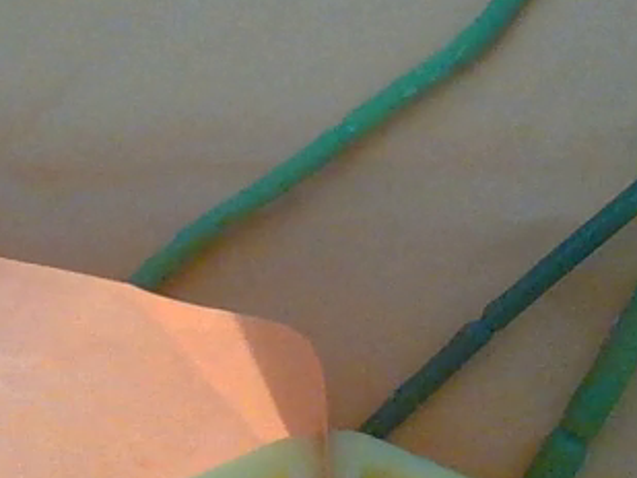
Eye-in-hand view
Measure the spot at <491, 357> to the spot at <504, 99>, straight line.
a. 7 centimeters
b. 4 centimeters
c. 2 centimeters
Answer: b.
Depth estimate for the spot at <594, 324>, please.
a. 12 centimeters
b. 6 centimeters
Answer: a.
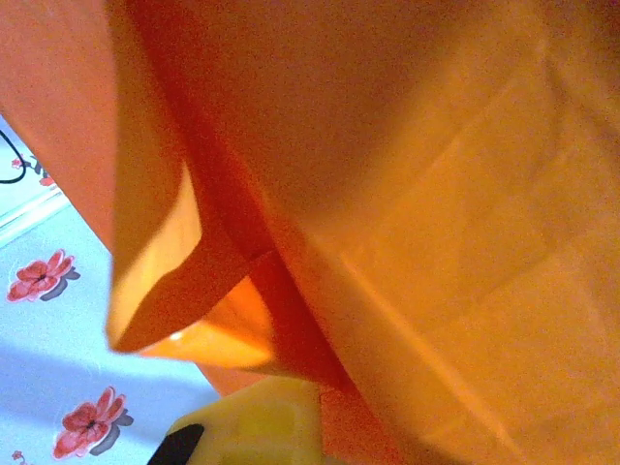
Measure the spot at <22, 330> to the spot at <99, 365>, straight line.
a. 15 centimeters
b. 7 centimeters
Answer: a.
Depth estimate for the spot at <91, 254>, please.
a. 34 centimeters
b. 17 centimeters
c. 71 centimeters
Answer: c.
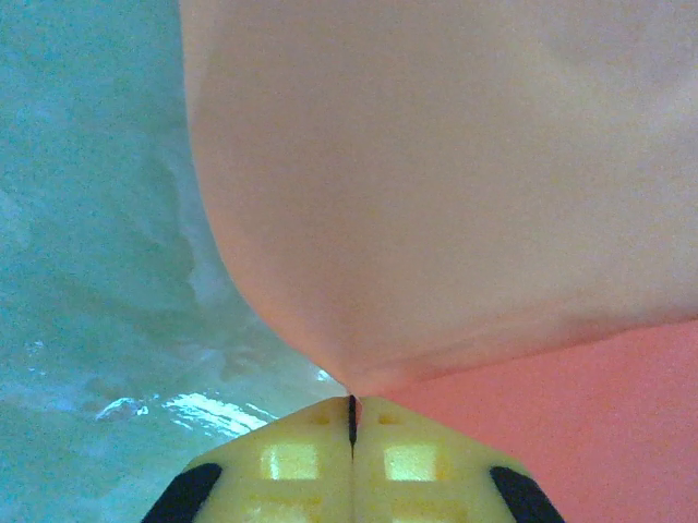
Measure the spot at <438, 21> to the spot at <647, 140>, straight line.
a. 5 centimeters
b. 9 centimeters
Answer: b.
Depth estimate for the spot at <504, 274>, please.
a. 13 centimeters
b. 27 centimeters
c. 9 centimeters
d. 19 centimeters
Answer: a.
